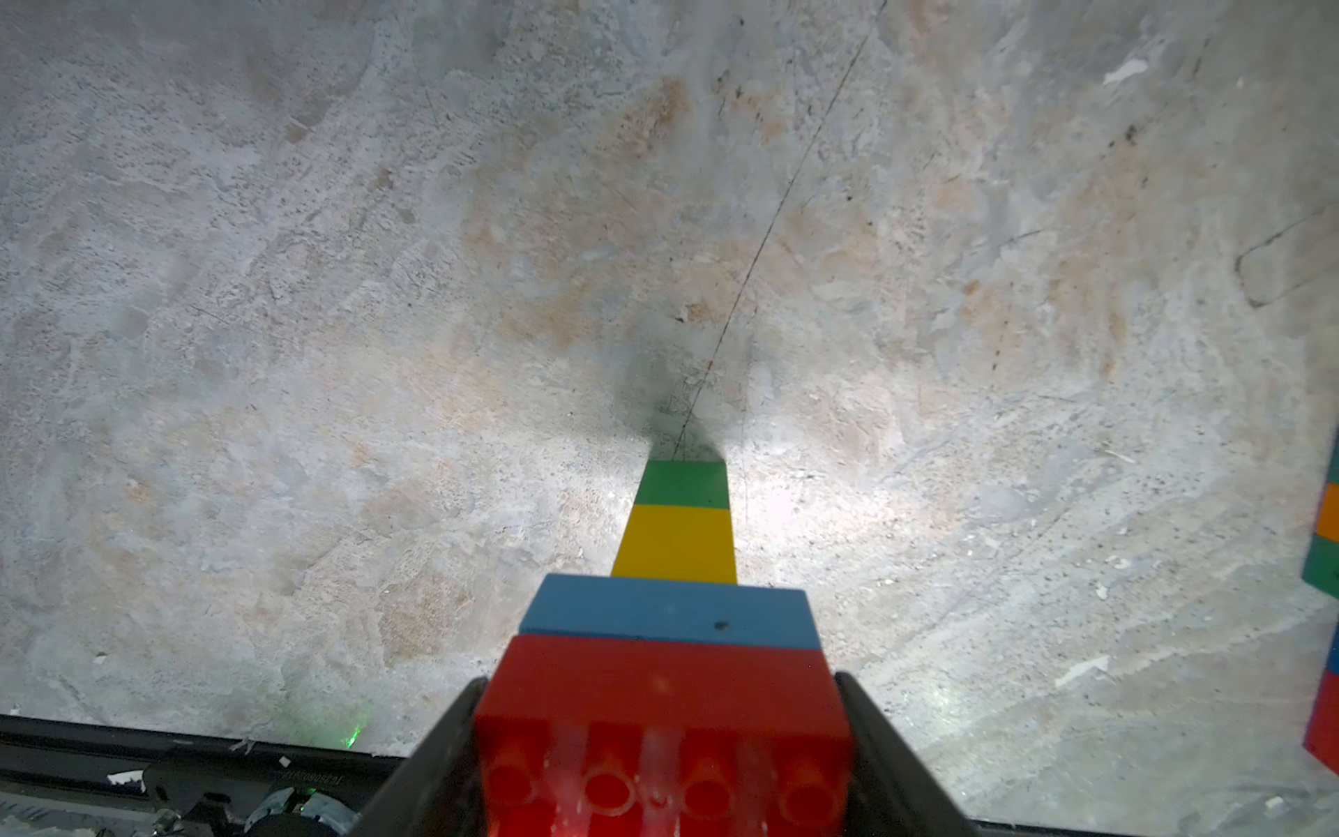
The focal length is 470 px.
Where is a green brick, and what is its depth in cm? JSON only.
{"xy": [676, 483], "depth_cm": 16.6}
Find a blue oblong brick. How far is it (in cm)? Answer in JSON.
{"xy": [583, 605], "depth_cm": 10.3}
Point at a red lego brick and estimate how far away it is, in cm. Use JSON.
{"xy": [634, 736], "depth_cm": 7.6}
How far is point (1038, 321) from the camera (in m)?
0.159
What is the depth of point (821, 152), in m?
0.152
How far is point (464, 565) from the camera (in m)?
0.210
